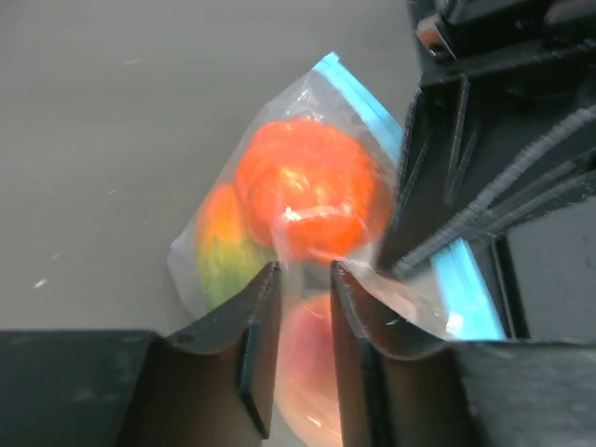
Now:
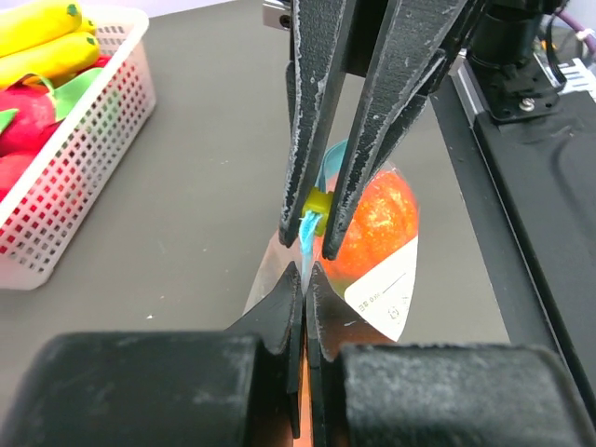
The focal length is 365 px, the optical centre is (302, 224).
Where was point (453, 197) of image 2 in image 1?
hidden
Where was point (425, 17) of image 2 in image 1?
moved
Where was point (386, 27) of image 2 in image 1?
moved
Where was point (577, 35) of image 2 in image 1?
out of view
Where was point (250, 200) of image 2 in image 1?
[179, 122]
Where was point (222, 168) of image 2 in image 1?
[135, 68]
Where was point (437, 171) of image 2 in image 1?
hidden
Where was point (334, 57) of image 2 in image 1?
moved
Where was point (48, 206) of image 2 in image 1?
out of view
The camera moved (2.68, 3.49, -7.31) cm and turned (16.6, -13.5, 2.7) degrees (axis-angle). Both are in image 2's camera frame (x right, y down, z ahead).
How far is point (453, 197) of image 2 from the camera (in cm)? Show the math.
Match in image 1: hidden, so can't triangulate
Depth by eye ≈ 34.5 cm
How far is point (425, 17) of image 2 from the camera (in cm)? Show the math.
Match in image 1: it moved, so can't triangulate
Depth by eye ≈ 8.7 cm
